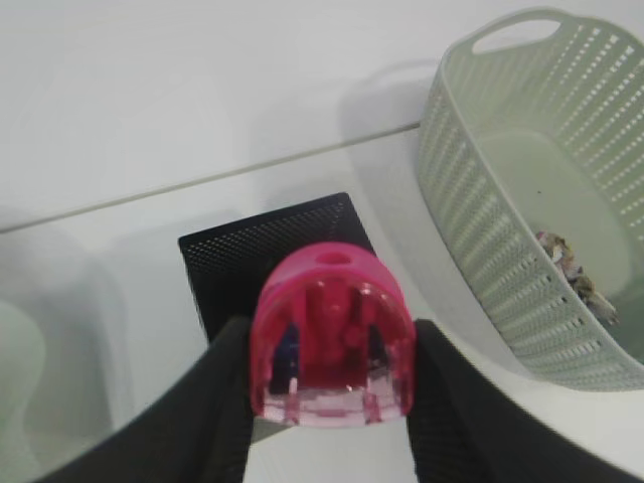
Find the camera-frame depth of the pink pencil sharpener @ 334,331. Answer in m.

I'd estimate 0.102 m.

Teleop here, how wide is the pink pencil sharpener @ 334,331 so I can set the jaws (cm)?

About 3.4 cm.

